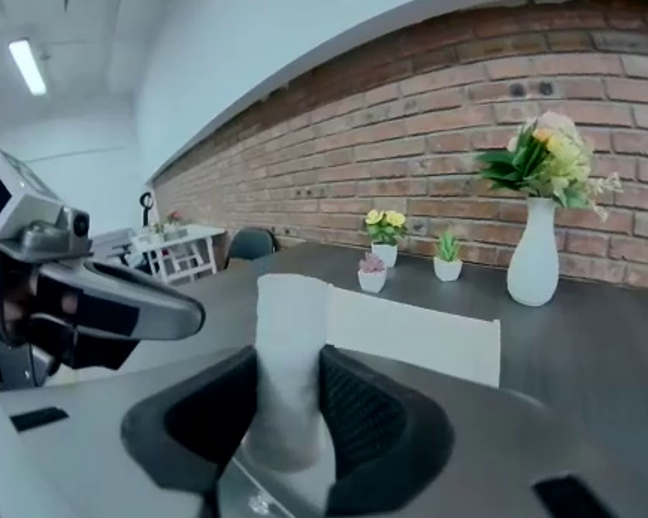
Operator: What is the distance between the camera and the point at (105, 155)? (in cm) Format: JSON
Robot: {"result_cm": 208}
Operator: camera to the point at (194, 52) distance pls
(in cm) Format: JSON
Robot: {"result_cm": 88}
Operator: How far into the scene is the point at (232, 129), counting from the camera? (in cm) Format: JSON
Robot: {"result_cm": 107}
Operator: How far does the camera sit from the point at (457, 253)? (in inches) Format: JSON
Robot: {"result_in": 24}
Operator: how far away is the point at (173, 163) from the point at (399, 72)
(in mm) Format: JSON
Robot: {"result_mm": 2245}
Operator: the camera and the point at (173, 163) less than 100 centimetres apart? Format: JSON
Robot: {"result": false}
